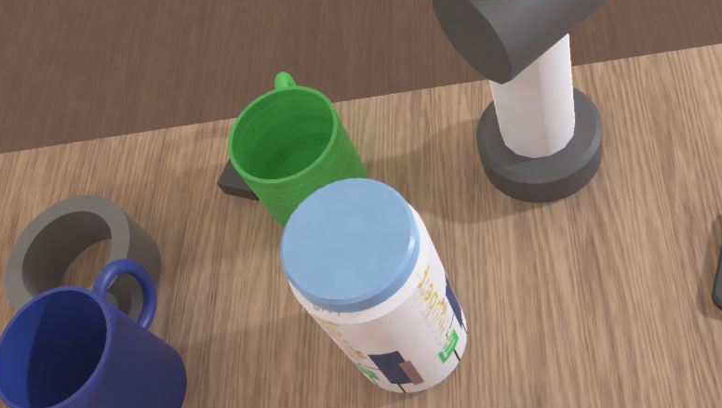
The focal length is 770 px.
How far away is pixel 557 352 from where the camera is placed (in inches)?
19.37

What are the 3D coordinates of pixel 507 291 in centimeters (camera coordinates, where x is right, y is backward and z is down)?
(9.9, -52.1, 5.9)

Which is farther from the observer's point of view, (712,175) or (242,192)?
(242,192)

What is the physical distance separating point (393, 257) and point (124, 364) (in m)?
0.203

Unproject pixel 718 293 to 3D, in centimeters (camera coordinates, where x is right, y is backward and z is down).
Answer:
(21.9, -47.5, 5.5)

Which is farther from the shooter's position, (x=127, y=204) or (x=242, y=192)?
(x=127, y=204)

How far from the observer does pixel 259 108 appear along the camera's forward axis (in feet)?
1.860

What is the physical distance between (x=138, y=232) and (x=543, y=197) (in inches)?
11.92

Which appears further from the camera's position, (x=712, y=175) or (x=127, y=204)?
(x=127, y=204)

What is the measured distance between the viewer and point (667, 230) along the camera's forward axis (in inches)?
20.14

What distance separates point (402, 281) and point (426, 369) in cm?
10.7

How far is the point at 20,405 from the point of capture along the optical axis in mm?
474

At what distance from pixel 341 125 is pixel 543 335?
19.8 cm

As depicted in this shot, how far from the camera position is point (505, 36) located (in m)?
0.397

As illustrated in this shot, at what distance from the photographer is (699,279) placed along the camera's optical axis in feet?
1.608

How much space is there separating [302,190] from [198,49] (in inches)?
46.32

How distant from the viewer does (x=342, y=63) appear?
58.86 inches

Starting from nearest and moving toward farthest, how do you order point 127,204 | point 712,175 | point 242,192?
point 712,175 → point 242,192 → point 127,204

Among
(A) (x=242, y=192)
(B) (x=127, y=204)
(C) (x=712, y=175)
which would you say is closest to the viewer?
(C) (x=712, y=175)

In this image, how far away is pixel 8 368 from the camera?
19.40 inches

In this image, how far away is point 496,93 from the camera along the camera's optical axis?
0.484m

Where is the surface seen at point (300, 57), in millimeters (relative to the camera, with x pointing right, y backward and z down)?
(-121, -1535, -292)

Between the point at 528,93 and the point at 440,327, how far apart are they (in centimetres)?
14.9
